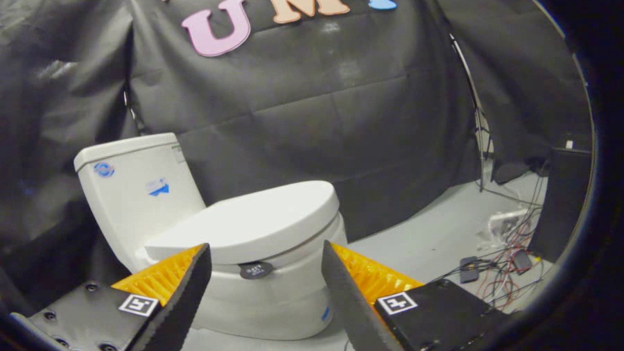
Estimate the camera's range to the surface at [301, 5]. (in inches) 25.5in
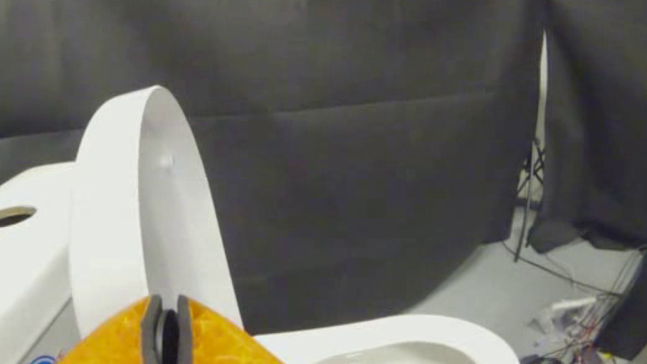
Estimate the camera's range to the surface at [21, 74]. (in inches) 16.6in
